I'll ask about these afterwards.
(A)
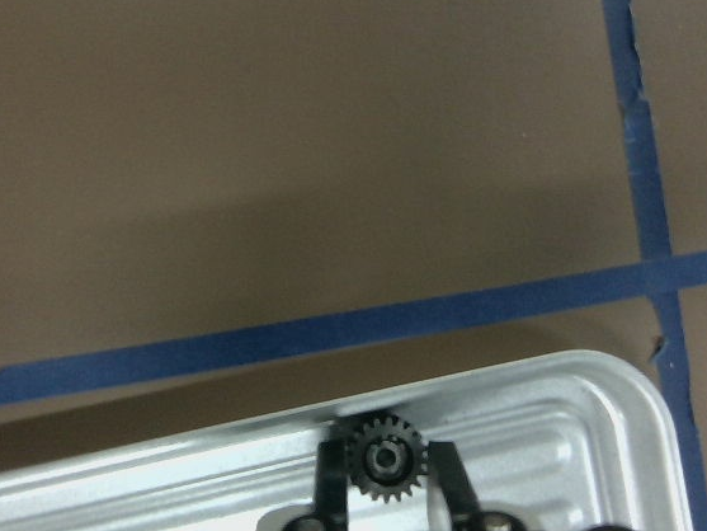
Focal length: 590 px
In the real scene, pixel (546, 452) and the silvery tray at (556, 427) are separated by 8 millimeters, point to point.
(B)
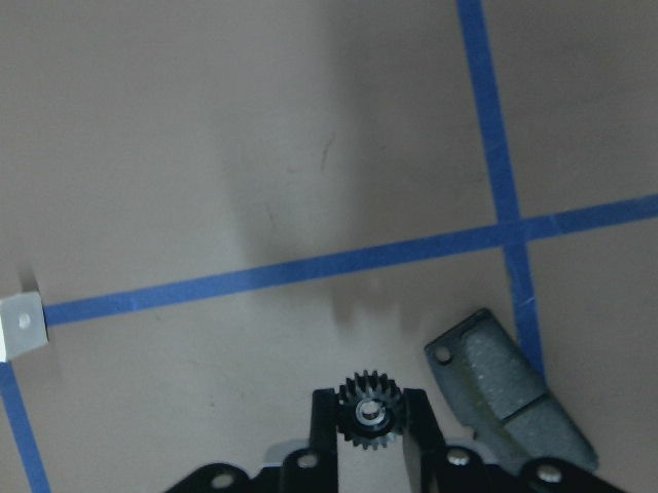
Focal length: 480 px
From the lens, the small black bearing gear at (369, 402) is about 149 millimeters away.
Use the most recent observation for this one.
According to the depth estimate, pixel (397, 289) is 211 millimeters from the camera.
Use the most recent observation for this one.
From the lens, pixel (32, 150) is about 208 millimeters away.
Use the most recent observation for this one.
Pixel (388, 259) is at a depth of 209 millimeters.
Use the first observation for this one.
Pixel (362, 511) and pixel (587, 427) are 68 millimeters apart.
